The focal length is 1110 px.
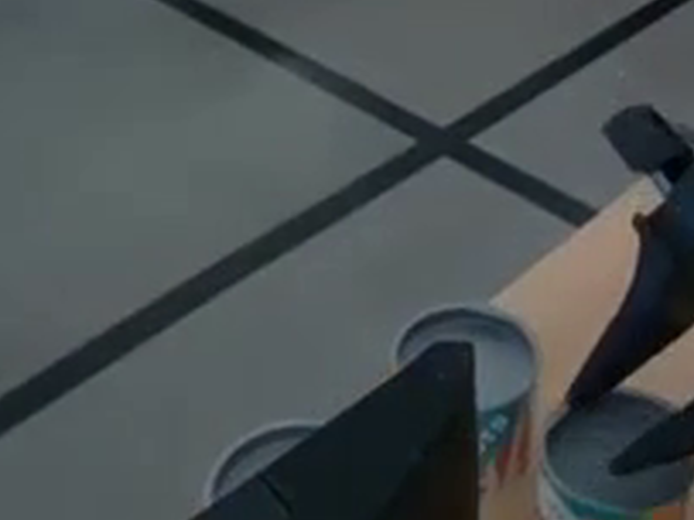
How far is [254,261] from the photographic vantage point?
7.207 feet

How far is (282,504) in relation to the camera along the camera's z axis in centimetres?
7.4

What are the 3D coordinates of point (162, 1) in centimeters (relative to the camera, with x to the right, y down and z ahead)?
(-45.9, -66.9, 298.6)

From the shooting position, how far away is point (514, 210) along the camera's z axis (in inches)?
90.35

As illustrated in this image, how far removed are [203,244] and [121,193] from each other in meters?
0.245

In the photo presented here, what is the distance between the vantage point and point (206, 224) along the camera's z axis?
2.294 meters

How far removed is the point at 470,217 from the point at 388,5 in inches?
36.04

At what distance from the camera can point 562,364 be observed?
0.545 metres

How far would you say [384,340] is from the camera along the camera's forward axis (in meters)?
2.022

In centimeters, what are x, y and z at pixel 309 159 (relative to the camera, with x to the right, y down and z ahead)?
(-7.1, -22.0, 245.9)

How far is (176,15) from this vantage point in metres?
2.937

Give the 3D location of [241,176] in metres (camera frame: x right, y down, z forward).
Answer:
(-0.209, -0.178, 2.412)

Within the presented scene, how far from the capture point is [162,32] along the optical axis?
113.39 inches

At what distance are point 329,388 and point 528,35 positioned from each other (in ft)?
4.231

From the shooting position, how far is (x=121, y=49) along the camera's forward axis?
2809mm
